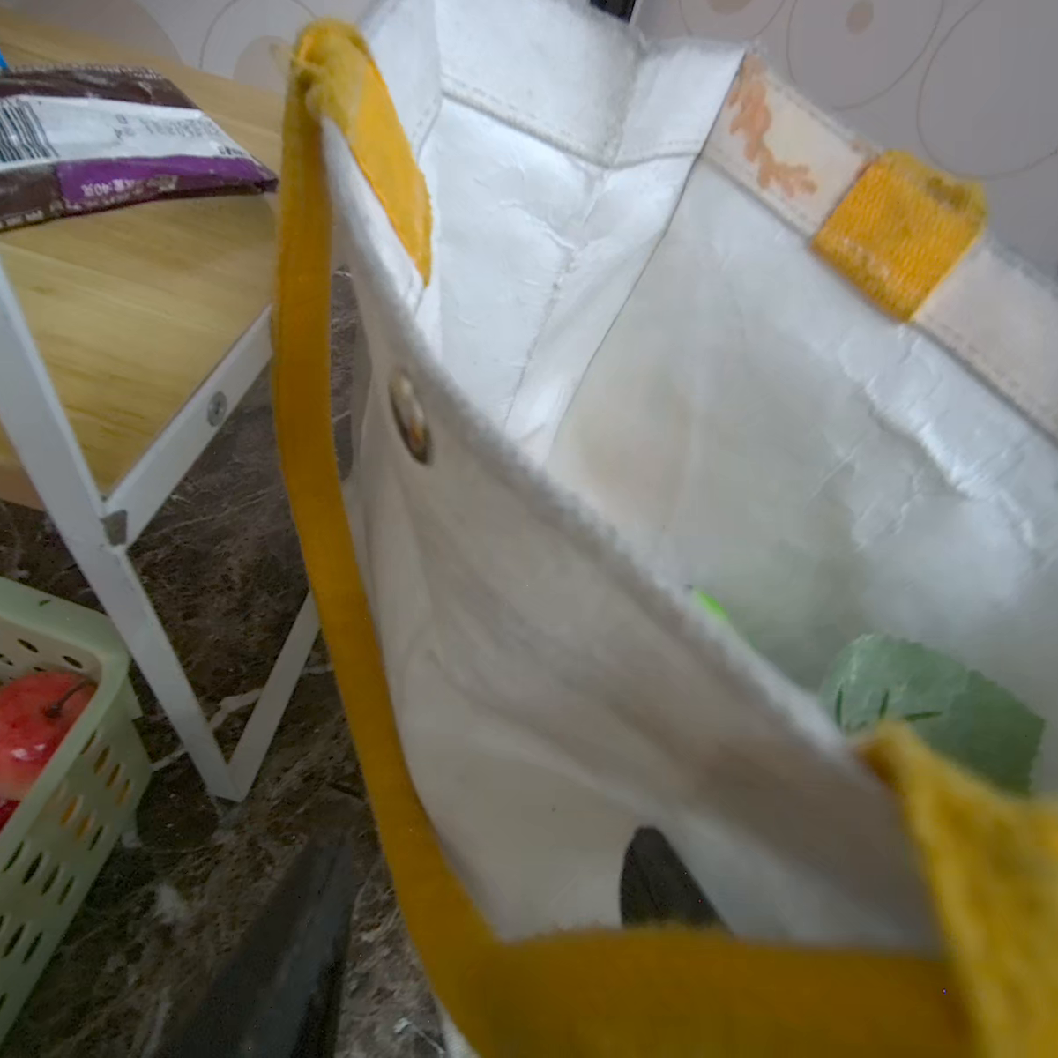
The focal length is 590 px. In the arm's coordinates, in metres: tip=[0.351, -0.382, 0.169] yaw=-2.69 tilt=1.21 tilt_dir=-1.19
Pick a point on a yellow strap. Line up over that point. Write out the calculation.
Yellow strap: pixel (625, 994)
Going straight down, the gripper lands at: (397, 995)
Error right in the picture: about 0.008 m
Error up in the picture: about -0.018 m
Picture right, in the arm's axes = (cos(yaw), sin(yaw)) = (cos(-2.69), sin(-2.69)) = (-0.900, -0.436)
Picture up, in the arm's axes = (-sin(yaw), cos(yaw)) = (0.436, -0.900)
Move = error right * picture right + error up * picture up = 0.008 * (-0.900, -0.436) + (-0.018) * (0.436, -0.900) = (-0.015, 0.013) m
New position = tip + move = (0.351, -0.382) + (-0.015, 0.013) = (0.336, -0.369) m
Length of the move = sqrt((-0.015)^2 + 0.013^2) = 0.01985 m
Lined up already (within 0.02 m)? 0.01985 < 0.02, so yes
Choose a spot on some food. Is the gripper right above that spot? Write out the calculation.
Food: pixel (31, 711)
Going straight down, the gripper lands at: (397, 995)
Error right in the picture: about -0.115 m
Error up in the picture: about 0.054 m
Picture right, in the arm's axes = (cos(yaw), sin(yaw)) = (cos(-2.69), sin(-2.69)) = (-0.900, -0.436)
Picture up, in the arm's axes = (-sin(yaw), cos(yaw)) = (0.436, -0.900)
Move = error right * picture right + error up * picture up = -0.115 * (-0.900, -0.436) + 0.054 * (0.436, -0.900) = (0.127, 0.002) m
New position = tip + move = (0.351, -0.382) + (0.127, 0.002) = (0.478, -0.380) m
Length of the move = sqrt(0.127^2 + 0.002^2) = 0.127 m
Lined up (within 0.02 m)? 0.127 >= 0.02, so no
